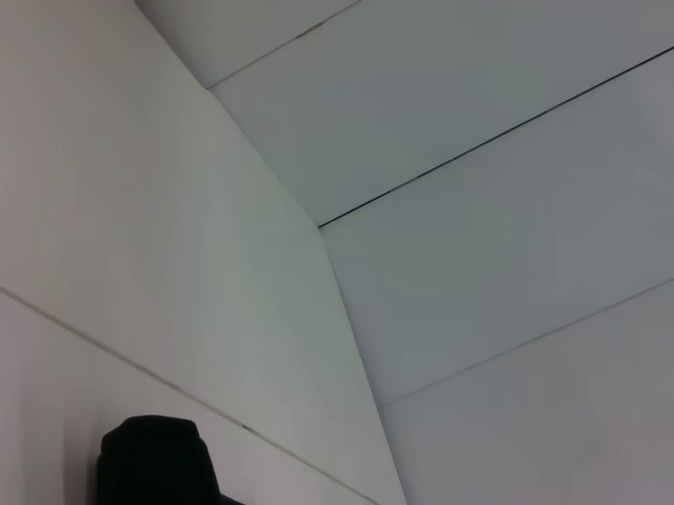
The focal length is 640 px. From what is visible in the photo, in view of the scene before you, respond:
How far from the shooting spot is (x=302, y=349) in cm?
80.1

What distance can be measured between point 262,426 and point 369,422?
1.264ft

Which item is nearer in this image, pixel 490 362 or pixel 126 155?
pixel 126 155

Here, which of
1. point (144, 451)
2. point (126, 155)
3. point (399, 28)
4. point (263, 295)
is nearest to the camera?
point (144, 451)

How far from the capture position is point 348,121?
1058 millimetres

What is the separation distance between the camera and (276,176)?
1098mm

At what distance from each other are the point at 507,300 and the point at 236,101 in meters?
0.522

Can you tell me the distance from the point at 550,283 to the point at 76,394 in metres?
0.793

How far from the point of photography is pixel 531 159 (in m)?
1.110

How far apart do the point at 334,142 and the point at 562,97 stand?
40.4 centimetres

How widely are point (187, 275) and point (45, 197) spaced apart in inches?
6.82

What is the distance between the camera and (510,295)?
1018 mm

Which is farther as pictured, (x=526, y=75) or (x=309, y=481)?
(x=526, y=75)

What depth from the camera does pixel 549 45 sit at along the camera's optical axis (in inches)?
41.02

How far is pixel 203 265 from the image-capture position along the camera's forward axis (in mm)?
632

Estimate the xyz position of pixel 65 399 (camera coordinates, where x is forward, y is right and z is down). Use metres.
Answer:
(0.363, -0.148, 0.080)

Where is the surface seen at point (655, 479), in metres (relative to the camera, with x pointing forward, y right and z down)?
(0.817, 0.411, 0.282)

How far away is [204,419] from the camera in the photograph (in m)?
0.497

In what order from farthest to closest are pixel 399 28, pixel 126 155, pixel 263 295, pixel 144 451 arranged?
pixel 399 28
pixel 263 295
pixel 126 155
pixel 144 451

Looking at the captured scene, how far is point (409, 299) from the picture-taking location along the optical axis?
1.094 meters

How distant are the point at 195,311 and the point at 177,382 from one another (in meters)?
0.094

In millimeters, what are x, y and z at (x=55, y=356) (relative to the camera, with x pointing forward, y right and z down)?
(371, -157, 57)

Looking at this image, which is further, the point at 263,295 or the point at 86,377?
the point at 263,295
